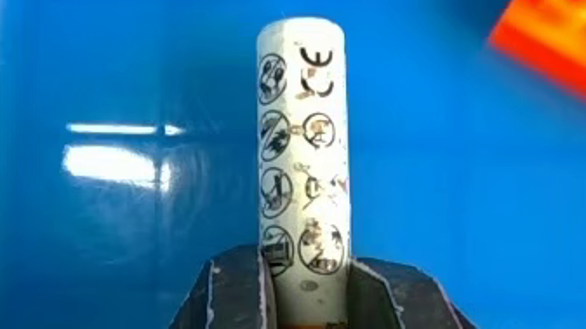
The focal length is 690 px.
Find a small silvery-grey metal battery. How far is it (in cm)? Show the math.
Position in the image: (301, 174)
Edges: (260, 178), (348, 176)
Span in the image = sqrt((348 - 260)^2 + (178 - 176)^2) = 88 px
Real span ≈ 1.4 cm
Depth = focal length * real span / span in the image = 690 * 1.4 / 88 = 11.0 cm
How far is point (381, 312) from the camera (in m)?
0.09
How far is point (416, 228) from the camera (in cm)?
11.0
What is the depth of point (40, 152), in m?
0.12
